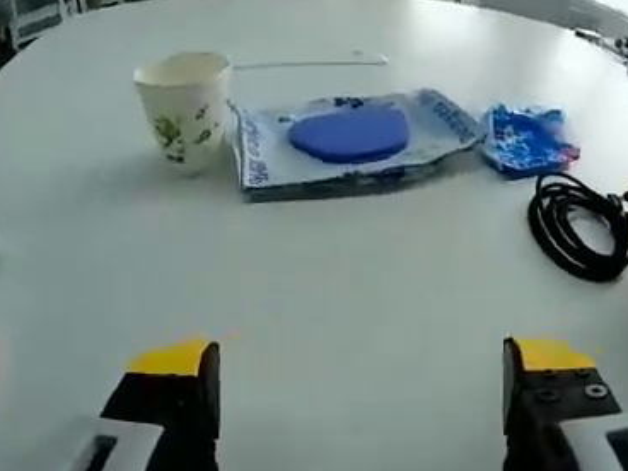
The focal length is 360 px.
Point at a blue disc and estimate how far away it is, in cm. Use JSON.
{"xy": [367, 133], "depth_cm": 30.8}
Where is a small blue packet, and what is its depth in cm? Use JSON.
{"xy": [526, 145], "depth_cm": 34.6}
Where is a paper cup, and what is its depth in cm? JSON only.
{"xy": [185, 87], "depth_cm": 21.0}
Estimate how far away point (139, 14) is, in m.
0.657
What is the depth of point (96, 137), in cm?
28.3
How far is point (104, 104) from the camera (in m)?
0.332
